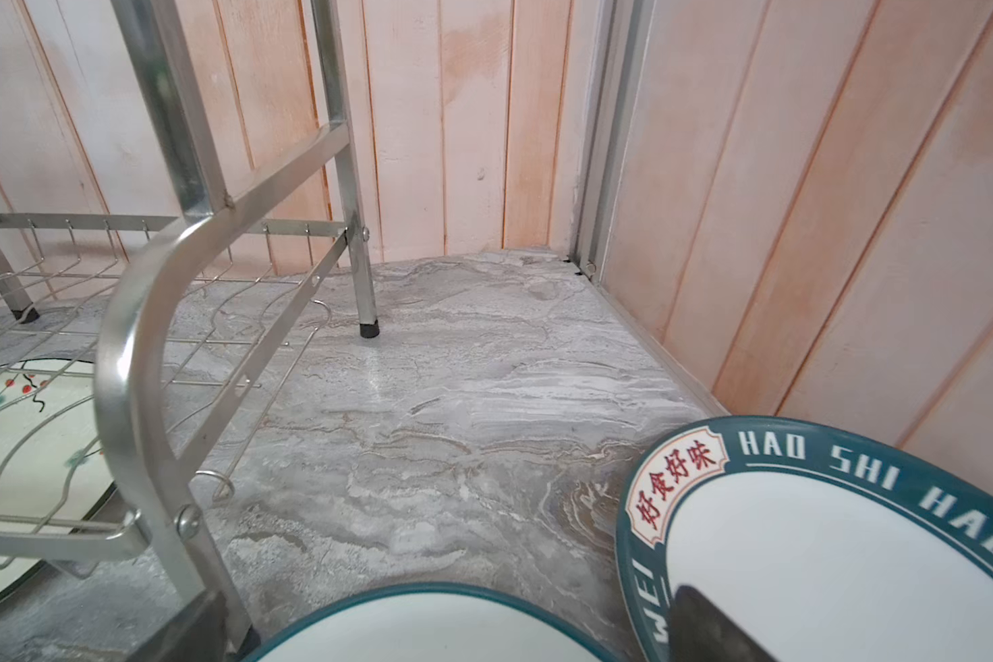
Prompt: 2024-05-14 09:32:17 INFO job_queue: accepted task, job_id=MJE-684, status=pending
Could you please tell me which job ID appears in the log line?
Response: The job ID in the log line is MJE-684.

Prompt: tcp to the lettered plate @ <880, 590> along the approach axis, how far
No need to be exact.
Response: around 3 inches

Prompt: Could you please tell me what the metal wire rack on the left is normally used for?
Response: It is normally used for holding or storing items such as dishes and kitchenware.

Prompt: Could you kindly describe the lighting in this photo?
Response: Bright, fairly even lighting.

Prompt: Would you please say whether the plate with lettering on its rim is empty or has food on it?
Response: It is empty.

